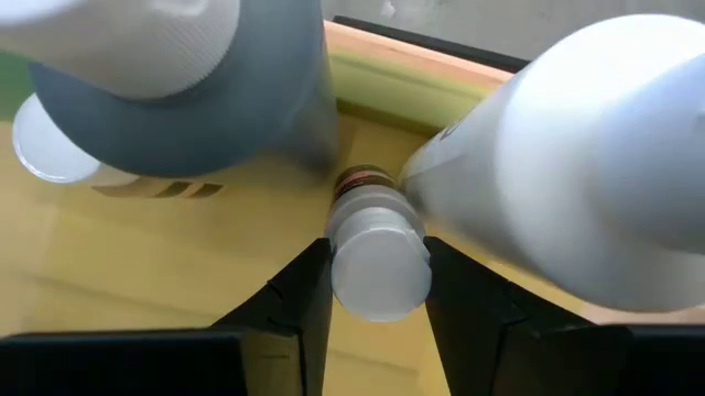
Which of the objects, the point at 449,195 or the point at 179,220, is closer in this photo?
the point at 449,195

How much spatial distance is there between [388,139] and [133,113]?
0.145 meters

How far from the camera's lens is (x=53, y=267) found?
0.625ft

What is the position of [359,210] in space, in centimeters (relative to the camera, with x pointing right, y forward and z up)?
(0.3, 10.6, -0.5)

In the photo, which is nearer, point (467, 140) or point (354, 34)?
point (467, 140)

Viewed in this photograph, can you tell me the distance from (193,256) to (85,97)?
0.494 feet

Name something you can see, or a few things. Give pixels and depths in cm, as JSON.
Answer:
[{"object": "small white-capped bottle", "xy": [379, 255], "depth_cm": 9.0}]

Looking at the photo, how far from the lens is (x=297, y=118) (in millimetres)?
62

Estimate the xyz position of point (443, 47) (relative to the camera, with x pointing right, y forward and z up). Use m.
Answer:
(0.049, 0.190, 0.078)

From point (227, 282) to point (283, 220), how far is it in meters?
0.045

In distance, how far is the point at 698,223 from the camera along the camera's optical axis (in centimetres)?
3.7

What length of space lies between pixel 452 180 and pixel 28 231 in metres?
0.225

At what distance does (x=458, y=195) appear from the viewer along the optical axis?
7.7cm

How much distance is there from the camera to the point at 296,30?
5.7cm

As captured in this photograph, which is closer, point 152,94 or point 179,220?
point 152,94

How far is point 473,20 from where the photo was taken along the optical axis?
7.61 inches

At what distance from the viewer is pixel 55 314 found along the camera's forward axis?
19.1 cm

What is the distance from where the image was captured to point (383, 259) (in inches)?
3.57
